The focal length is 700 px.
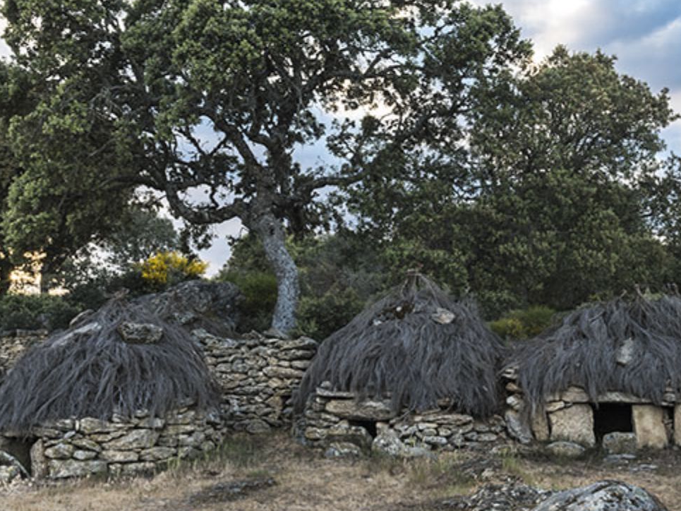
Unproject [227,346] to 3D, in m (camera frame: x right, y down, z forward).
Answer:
(-2.15, 1.79, 14.01)

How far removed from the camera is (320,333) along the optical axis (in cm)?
1759

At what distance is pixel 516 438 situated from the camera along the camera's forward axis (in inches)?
419

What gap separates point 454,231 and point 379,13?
6.14m

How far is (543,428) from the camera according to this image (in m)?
10.5

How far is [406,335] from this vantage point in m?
11.5

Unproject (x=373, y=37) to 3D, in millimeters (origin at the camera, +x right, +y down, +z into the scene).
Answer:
(870, -5439, 17504)

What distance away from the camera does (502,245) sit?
62.6 ft

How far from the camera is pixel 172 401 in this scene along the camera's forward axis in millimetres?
10794

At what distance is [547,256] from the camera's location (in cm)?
1936

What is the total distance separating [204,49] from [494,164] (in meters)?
8.74

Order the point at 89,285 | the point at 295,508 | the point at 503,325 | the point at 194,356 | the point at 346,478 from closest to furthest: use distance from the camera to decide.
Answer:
the point at 295,508 < the point at 346,478 < the point at 194,356 < the point at 503,325 < the point at 89,285

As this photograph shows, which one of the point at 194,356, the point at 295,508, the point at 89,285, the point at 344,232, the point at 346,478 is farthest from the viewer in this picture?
the point at 89,285

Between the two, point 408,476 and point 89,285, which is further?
point 89,285

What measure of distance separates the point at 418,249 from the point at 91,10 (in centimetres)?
997

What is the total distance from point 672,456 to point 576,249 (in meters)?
11.1

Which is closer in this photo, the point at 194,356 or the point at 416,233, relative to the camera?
the point at 194,356

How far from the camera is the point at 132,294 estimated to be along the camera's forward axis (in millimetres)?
23544

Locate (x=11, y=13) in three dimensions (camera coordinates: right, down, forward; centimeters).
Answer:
(-816, -607, 1885)

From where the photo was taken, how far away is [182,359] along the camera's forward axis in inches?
445

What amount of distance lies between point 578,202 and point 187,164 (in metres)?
11.3

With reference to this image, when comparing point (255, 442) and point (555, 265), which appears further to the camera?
point (555, 265)

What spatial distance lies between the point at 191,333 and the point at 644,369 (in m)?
8.58
